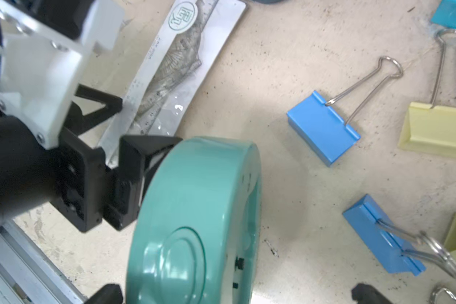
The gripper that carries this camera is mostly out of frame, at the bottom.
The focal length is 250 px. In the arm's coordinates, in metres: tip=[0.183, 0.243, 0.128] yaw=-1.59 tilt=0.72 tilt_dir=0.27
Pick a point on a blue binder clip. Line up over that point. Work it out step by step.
Blue binder clip: pixel (329, 134)
Going straight down, the gripper lands at: (238, 301)
Gap right in the picture ~ 0.049 m
Gap up in the picture ~ 0.091 m
Picture right, in the arm's axes = (cos(yaw), sin(yaw)) = (cos(-1.59), sin(-1.59)) = (-0.019, -1.000)
Picture up, in the arm's axes = (-sin(yaw), cos(yaw)) = (1.000, -0.019)
Move = gap right * picture right + gap up * picture up = 0.049 * (-0.019, -1.000) + 0.091 * (1.000, -0.019) = (0.090, -0.051) m
New position = tip + move = (0.183, 0.243) + (0.090, -0.051) = (0.273, 0.192) m
Length of the move = sqrt(0.090**2 + (-0.051)**2) = 0.103 m
Already lined up (within 0.02 m)? 0.103 >= 0.02, so no
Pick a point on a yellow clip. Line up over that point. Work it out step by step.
Yellow clip: pixel (445, 131)
Going straight down, the gripper lands at: (238, 301)
Gap right in the picture ~ 0.126 m
Gap up in the picture ~ 0.087 m
Picture right, in the arm's axes = (cos(yaw), sin(yaw)) = (cos(-1.59), sin(-1.59)) = (-0.019, -1.000)
Picture up, in the arm's axes = (-sin(yaw), cos(yaw)) = (1.000, -0.019)
Move = gap right * picture right + gap up * picture up = 0.126 * (-0.019, -1.000) + 0.087 * (1.000, -0.019) = (0.085, -0.128) m
New position = tip + move = (0.183, 0.243) + (0.085, -0.128) = (0.268, 0.115) m
Length of the move = sqrt(0.085**2 + (-0.128)**2) = 0.154 m
Already lined up (within 0.02 m)? 0.154 >= 0.02, so no
